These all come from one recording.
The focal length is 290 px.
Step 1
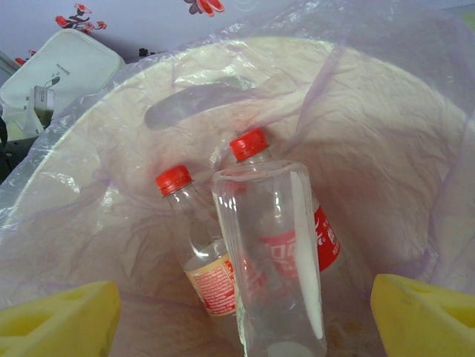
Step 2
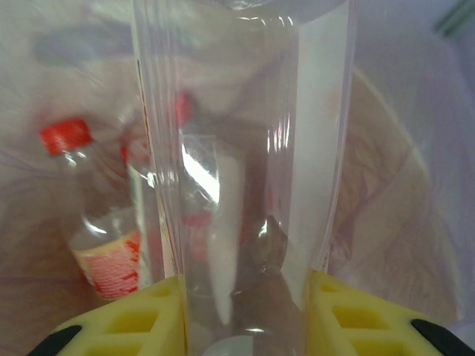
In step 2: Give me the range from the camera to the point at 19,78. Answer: 6.4 inches.
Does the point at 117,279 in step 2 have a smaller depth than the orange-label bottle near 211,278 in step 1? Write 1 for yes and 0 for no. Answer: 1
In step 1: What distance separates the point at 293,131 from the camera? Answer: 8.9 inches.
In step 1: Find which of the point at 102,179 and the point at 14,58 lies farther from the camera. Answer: The point at 14,58.
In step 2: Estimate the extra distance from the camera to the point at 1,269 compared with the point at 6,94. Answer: 1.9 inches.
